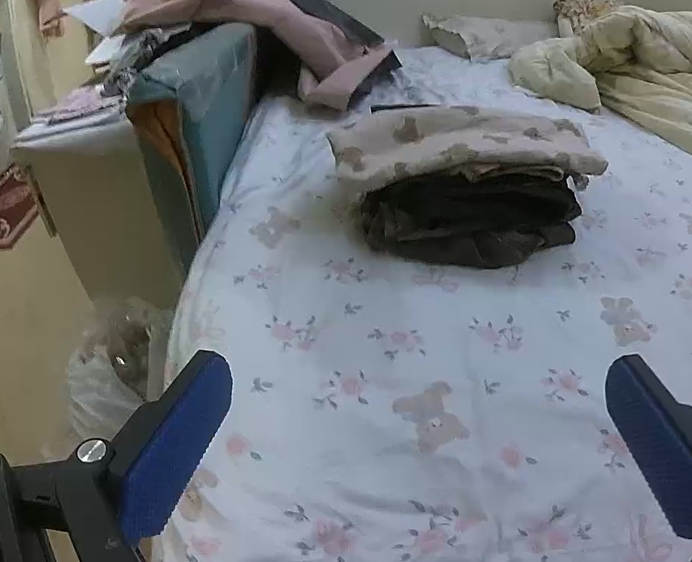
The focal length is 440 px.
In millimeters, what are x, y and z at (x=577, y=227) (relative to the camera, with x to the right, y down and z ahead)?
(301, -67, 516)

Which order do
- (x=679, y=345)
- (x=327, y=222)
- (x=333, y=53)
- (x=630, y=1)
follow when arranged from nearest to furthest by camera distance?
(x=679, y=345) < (x=327, y=222) < (x=333, y=53) < (x=630, y=1)

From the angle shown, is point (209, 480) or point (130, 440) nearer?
point (130, 440)

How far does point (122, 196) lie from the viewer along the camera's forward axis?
67.3 centimetres

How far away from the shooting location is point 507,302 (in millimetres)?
428

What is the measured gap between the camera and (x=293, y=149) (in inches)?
26.75

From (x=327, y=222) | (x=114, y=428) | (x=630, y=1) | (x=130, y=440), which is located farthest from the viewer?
(x=630, y=1)

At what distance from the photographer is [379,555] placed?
9.94 inches

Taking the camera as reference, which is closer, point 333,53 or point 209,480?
point 209,480

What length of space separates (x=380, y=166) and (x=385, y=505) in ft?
1.151

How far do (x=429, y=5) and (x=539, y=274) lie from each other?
4.460 feet

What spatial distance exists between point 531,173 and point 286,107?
568 millimetres

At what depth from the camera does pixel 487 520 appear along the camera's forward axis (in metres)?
0.265

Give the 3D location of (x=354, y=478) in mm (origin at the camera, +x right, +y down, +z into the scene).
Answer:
(2, 144, 299)

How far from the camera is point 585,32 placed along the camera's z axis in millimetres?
858

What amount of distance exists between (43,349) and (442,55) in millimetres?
1525

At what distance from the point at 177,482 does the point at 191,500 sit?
0.787 ft

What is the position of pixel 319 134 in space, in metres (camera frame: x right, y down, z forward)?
(-0.052, -0.256, 0.747)

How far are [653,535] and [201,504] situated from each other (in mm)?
327

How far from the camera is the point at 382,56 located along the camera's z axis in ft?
2.937

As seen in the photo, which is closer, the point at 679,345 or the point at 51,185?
the point at 679,345

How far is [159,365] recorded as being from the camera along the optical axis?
0.745 m

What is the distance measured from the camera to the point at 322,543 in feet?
0.850
